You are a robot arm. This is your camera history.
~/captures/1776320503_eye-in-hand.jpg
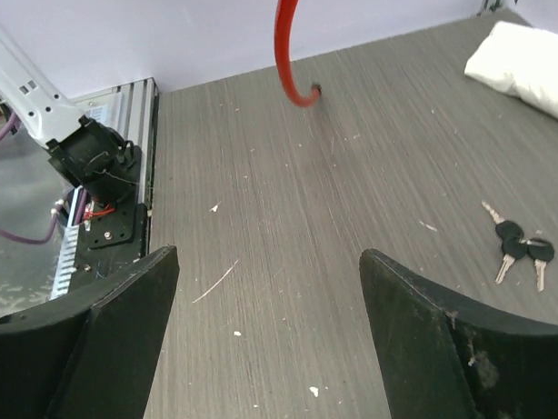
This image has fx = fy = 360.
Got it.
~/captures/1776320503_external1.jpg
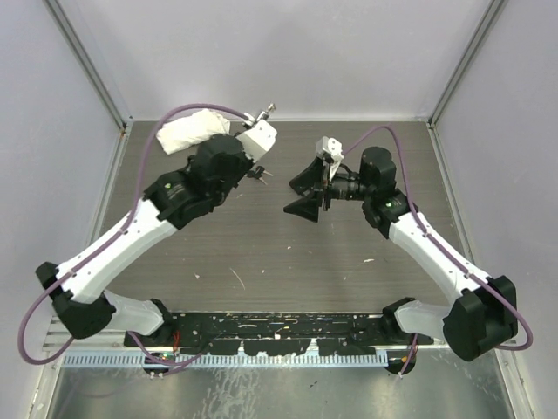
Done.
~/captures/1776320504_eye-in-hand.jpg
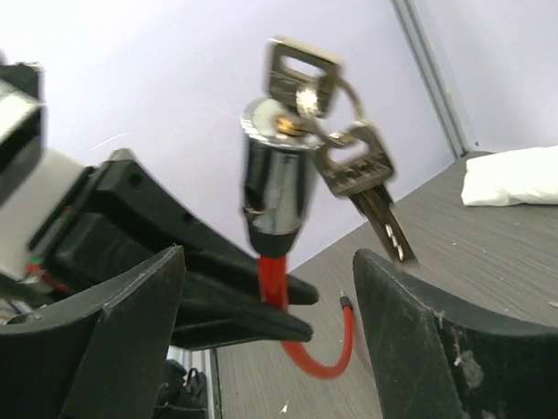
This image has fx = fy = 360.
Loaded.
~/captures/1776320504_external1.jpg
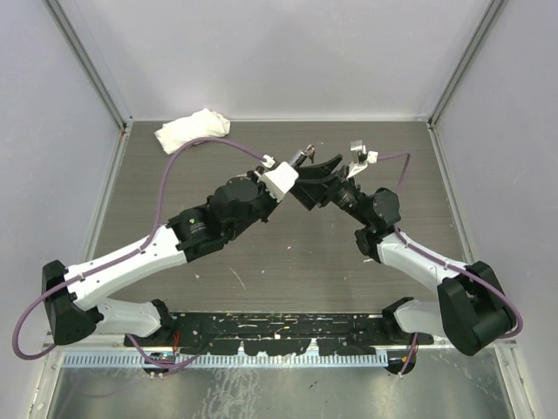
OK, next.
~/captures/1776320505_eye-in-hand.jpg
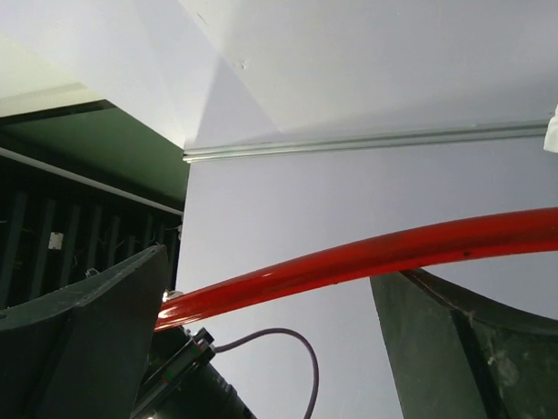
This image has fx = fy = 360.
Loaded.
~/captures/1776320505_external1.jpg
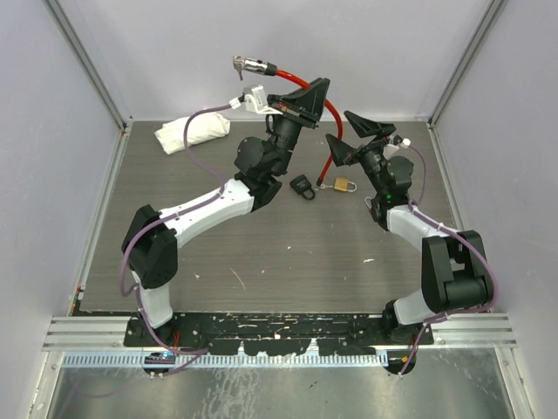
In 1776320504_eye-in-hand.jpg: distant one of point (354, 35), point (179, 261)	point (354, 35)
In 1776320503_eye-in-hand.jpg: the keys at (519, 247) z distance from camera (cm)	41.2
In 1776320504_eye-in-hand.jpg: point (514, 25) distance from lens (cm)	58.0
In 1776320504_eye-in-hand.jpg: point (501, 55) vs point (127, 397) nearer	point (127, 397)
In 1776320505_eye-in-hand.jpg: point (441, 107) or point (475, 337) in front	point (475, 337)
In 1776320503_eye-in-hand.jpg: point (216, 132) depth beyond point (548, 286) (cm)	23.5
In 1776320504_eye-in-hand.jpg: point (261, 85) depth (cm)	73.8
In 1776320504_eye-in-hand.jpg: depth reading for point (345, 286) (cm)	65.3
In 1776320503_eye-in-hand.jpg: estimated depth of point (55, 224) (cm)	55.8
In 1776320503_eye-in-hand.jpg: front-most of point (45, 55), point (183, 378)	point (183, 378)
